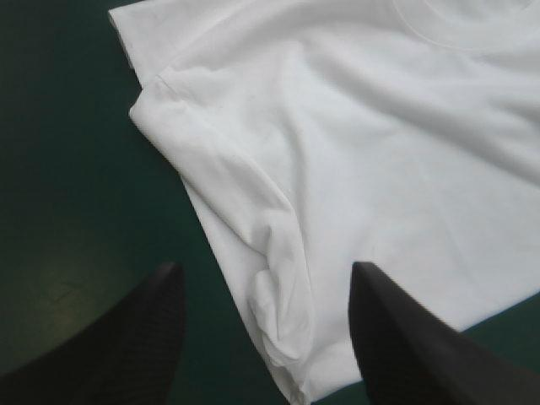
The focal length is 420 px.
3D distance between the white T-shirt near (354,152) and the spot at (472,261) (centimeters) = 11.8
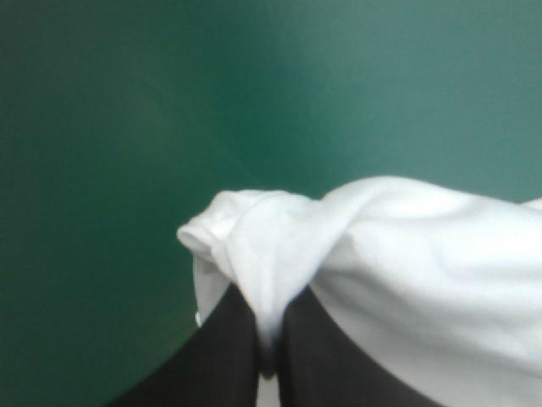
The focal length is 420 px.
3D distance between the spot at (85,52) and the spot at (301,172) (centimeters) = 14.9
